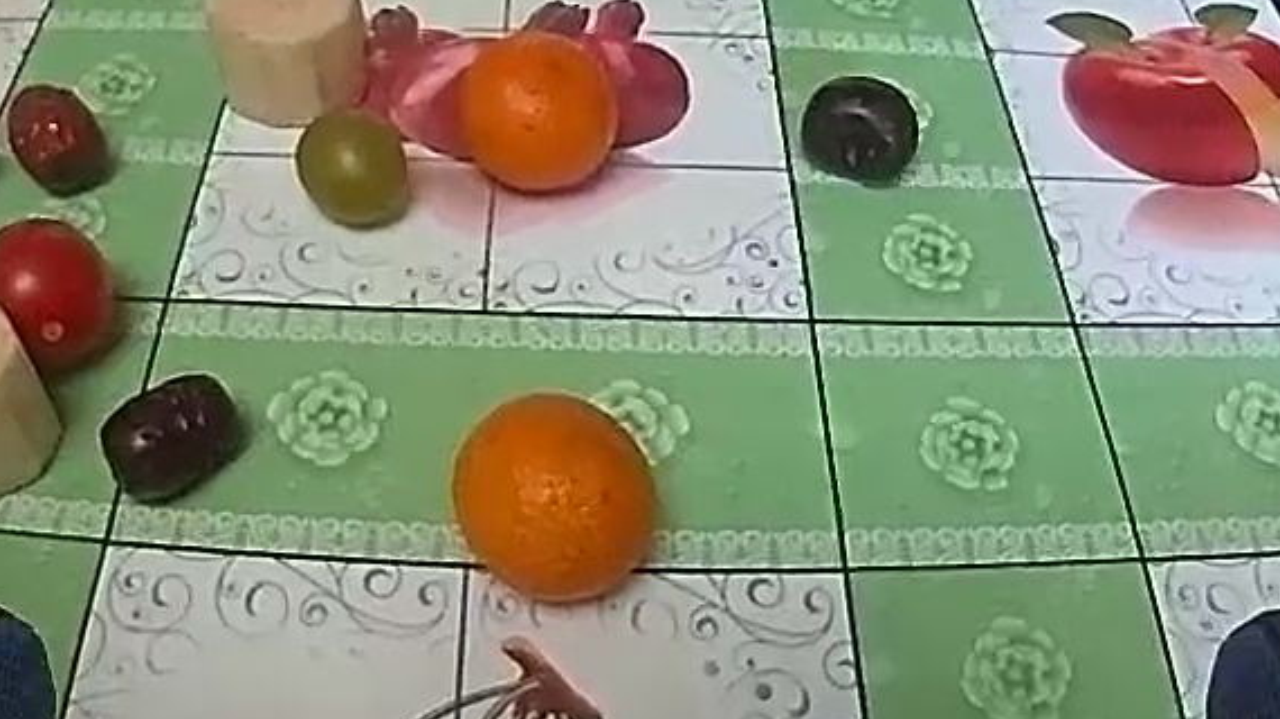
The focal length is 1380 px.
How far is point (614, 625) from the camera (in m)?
0.231
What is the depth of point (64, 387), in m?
0.262
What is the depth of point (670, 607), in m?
0.235
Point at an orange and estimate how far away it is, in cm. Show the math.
Location: (558, 497)
Opposite edges: (554, 394), (554, 603)
Apparent size = 603 - 394 = 209 px
Physical size: about 3.5 cm
Depth = focal length * physical size / apparent size = 1380 * 3.5 / 209 = 23.1 cm
